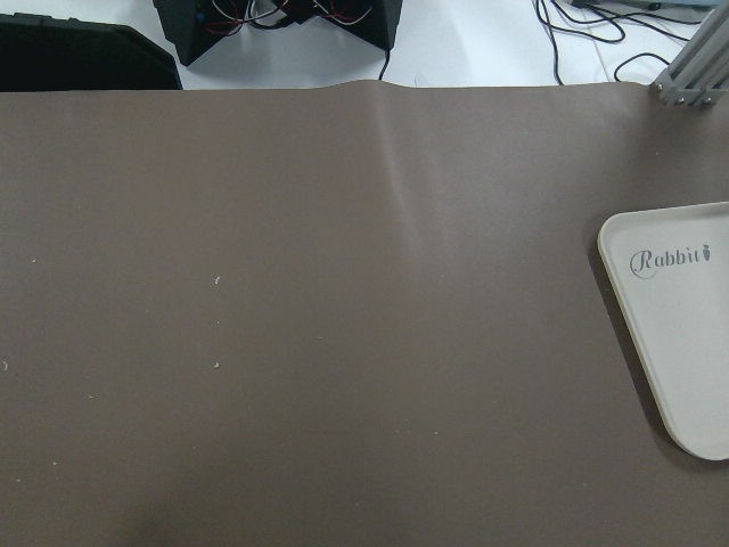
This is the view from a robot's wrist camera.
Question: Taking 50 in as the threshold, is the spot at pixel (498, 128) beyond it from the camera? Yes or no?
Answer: no

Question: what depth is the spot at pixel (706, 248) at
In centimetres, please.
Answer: 49.9

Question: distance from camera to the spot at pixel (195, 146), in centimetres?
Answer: 48.7

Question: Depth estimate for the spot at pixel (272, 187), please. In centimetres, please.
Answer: 47.8

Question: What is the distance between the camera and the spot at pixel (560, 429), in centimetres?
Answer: 41.9

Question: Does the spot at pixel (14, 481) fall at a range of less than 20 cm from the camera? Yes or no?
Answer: no

